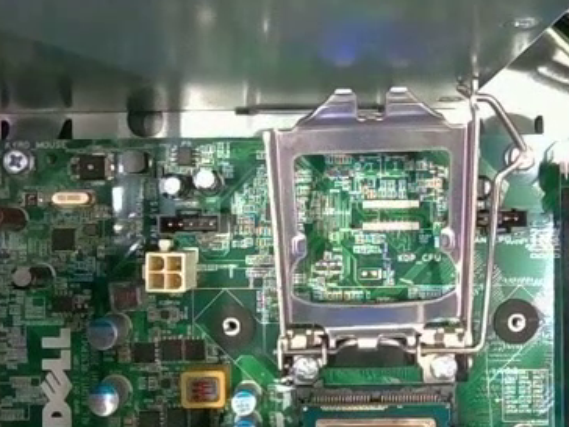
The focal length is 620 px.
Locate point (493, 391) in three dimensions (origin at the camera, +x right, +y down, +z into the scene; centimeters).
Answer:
(5.6, 4.8, 16.0)

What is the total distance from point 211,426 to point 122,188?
0.219 ft

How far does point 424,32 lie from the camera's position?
10.2 cm

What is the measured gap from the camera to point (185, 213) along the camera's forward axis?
0.165 m

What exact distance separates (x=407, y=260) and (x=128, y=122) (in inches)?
3.35

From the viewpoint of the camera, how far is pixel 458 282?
0.510 ft

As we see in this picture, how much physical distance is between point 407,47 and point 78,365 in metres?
0.119

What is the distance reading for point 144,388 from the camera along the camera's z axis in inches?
6.59

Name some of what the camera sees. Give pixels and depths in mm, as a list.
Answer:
- silver load plate (371, 125): 138 mm
- motherboard (77, 302): 169 mm
- open socket (377, 396): 157 mm

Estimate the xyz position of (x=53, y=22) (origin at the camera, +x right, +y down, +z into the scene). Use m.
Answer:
(-0.036, -0.030, 0.099)

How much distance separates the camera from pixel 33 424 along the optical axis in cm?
16.9

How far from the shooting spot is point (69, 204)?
0.554ft

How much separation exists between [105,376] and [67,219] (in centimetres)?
4.3

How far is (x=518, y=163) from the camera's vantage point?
5.78 inches

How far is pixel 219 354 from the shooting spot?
16.6cm
